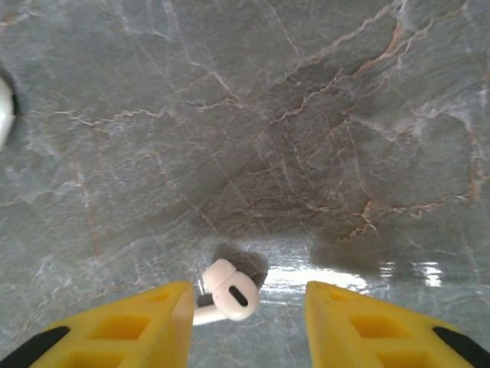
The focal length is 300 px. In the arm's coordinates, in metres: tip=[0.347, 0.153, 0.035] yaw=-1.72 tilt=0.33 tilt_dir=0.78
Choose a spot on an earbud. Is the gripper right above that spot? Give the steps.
Earbud: at (228, 292)
Spot straight below the gripper: (261, 265)
Error right in the image ≈ -0.008 m
Error up in the image ≈ -0.004 m
Image right, in the arm's axes = (cos(yaw), sin(yaw)) = (cos(-1.72), sin(-1.72)) = (-0.149, -0.989)
Image up, in the arm's axes = (-sin(yaw), cos(yaw)) = (0.989, -0.149)
Move = error right * image right + error up * image up = -0.008 * (-0.149, -0.989) + (-0.004) * (0.989, -0.149) = (-0.003, 0.009) m
Target = tip + move = (0.347, 0.153) + (-0.003, 0.009) = (0.344, 0.162) m
Length of the move = sqrt((-0.003)^2 + 0.009^2) = 0.009 m
Lined up (within 0.02 m)? 0.009 < 0.02, so yes
